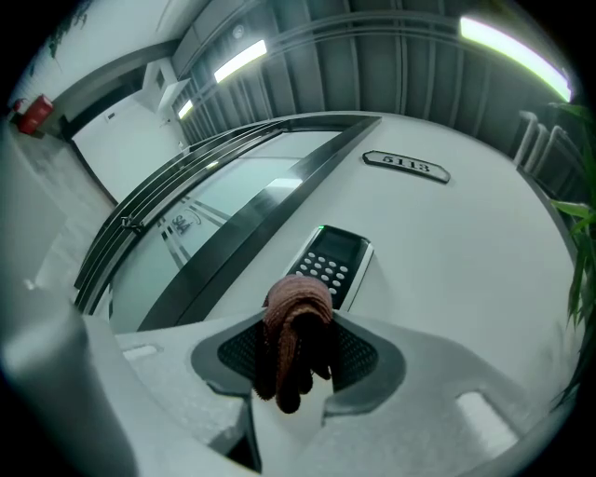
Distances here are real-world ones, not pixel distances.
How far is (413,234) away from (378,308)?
0.137 metres

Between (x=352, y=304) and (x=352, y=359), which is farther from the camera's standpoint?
(x=352, y=304)

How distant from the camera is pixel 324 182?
0.328 meters

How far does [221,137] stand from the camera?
57.18 inches

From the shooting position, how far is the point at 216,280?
6.94 inches

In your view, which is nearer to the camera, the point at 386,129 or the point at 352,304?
the point at 352,304

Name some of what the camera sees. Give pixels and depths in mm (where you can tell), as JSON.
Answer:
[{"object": "number plate", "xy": [405, 165], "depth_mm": 320}, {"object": "folded reddish-brown cloth", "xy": [293, 335]}]

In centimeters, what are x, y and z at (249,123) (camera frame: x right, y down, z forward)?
(-99.9, -230.1, 227.0)

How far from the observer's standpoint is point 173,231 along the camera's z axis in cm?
45.0

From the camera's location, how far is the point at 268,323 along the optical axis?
0.280 feet

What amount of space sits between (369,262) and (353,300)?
5.5 centimetres

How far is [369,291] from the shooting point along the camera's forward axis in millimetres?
159

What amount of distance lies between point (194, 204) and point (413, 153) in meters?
0.913

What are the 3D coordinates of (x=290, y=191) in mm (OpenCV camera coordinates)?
(-17, -90, 261)

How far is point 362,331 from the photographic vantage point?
0.226 feet

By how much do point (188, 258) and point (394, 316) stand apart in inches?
18.44

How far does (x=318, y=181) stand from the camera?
0.317 meters
